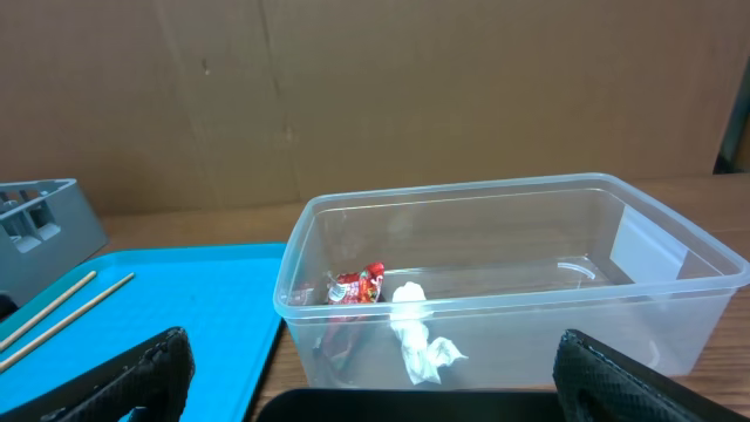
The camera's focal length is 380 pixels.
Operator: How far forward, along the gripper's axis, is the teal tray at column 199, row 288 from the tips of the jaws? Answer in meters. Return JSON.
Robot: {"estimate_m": 0.294}
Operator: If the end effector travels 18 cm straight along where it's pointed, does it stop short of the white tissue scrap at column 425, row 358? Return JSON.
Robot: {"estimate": false}
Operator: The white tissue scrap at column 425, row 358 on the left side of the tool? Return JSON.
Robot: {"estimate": false}
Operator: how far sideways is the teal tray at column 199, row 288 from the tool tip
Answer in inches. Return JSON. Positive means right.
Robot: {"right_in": -8.0}
